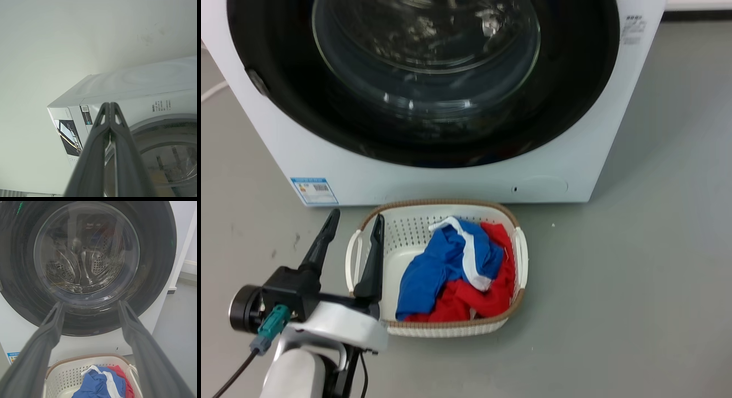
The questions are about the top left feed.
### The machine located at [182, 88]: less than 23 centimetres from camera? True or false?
False

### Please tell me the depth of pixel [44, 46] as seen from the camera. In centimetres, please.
106.9

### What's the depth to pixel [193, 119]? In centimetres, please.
32.5

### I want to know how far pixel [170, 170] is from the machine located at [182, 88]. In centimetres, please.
31.6

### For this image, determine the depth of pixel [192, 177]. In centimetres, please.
47.9

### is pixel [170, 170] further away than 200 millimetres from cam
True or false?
True

